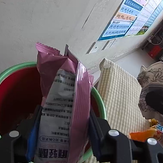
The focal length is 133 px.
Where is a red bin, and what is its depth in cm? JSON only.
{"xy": [13, 95], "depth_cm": 34.1}
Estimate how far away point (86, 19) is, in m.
0.47
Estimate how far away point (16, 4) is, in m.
0.25
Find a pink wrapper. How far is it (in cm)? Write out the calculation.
Position in the image: (65, 103)
Opposite edges: (40, 117), (88, 121)
Apparent size = √((88 − 40)² + (121 − 117)²) = 48 px
True size ≈ 3.7 cm
Distance from the camera = focal length × true size ÷ apparent size = 133 × 3.7 ÷ 48 = 10.3 cm
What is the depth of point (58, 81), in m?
0.10
